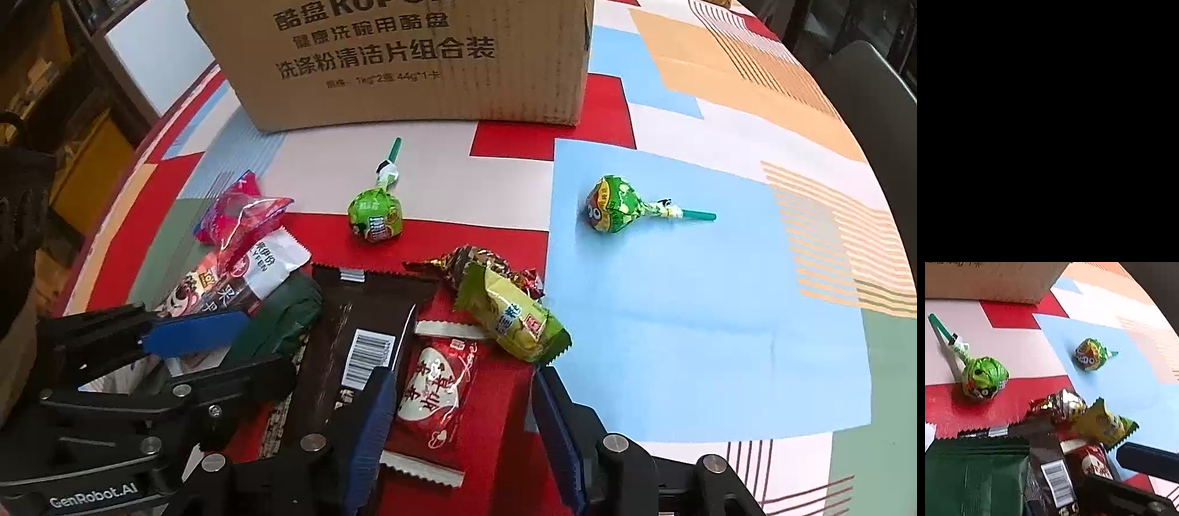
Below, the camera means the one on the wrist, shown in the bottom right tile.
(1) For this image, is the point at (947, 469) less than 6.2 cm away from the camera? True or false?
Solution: false
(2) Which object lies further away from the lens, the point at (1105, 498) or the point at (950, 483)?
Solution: the point at (1105, 498)
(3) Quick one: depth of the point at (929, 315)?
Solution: 17.6 cm
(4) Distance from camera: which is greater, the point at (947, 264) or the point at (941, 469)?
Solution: the point at (947, 264)
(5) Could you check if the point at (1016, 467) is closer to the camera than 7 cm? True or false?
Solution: false
